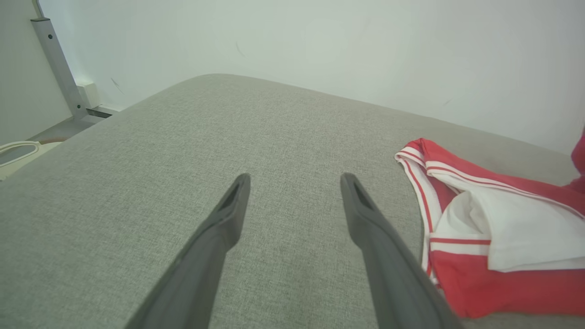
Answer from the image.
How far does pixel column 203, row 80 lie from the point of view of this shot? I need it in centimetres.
44.0 centimetres.
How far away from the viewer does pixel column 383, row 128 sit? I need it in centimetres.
34.5 centimetres.
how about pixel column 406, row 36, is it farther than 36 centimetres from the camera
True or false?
True.
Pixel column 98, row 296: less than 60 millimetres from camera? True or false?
False.
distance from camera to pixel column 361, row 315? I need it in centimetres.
15.5 centimetres.
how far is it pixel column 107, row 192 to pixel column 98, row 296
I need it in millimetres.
96 millimetres.
